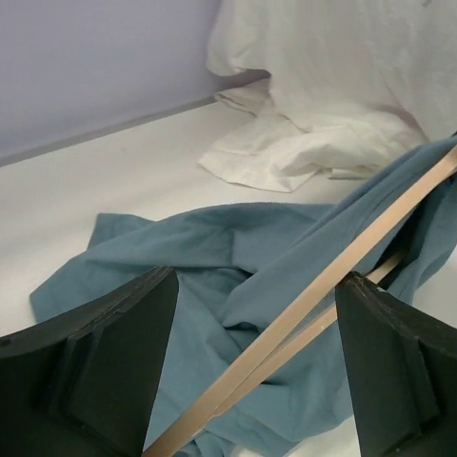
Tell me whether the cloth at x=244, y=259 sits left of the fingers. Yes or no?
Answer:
yes
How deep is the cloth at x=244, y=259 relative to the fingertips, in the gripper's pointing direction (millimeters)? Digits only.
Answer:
181
